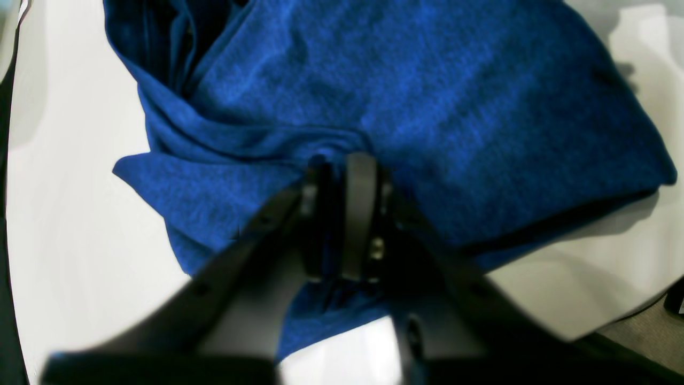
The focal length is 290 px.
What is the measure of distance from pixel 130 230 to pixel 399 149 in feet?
0.712

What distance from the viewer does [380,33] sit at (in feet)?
0.378

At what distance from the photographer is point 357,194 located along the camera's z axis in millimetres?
93

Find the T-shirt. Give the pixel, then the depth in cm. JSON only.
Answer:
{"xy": [428, 97], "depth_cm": 10.9}

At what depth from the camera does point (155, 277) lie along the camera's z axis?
0.202 m

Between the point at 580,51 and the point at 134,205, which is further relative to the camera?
the point at 134,205

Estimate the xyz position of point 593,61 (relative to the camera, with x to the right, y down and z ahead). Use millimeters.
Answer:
(77, -42, 89)

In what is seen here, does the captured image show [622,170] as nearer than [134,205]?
Yes

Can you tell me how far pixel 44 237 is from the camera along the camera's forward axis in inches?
10.09

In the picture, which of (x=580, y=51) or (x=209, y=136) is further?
(x=209, y=136)

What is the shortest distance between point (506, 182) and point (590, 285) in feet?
0.180

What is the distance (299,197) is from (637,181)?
0.335ft

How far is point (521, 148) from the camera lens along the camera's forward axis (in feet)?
0.308

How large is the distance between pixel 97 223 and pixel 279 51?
0.727 feet

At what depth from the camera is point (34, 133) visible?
29.7 cm

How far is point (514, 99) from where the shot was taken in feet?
0.311

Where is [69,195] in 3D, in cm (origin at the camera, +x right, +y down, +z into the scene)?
(-24.6, 0.0, 25.3)

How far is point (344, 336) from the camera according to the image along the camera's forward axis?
0.136 meters
